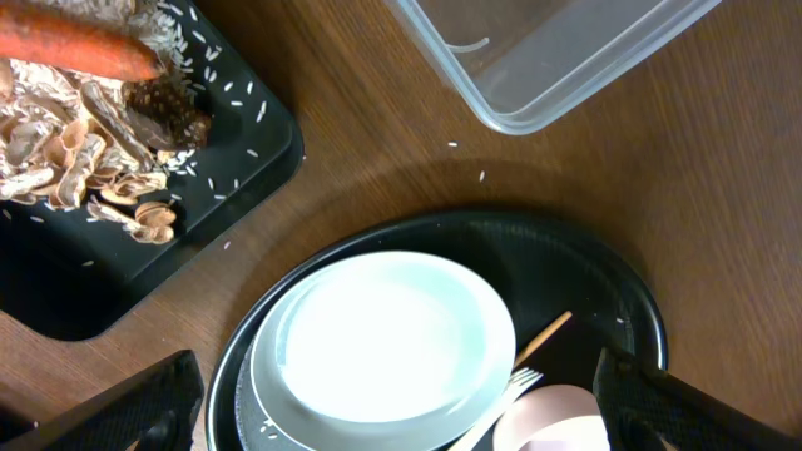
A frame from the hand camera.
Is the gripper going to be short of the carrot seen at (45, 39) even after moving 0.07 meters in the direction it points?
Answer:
Yes.
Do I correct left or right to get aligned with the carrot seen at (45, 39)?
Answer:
left
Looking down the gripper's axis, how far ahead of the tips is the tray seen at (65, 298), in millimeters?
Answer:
130
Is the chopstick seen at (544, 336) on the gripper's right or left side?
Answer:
right
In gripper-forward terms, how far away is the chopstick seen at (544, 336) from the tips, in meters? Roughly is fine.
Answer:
0.18
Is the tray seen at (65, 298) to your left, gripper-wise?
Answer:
Yes.
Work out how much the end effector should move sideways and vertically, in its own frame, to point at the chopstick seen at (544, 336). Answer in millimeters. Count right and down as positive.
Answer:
112, 147
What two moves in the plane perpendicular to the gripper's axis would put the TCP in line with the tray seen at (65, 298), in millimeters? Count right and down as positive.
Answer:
-205, 76
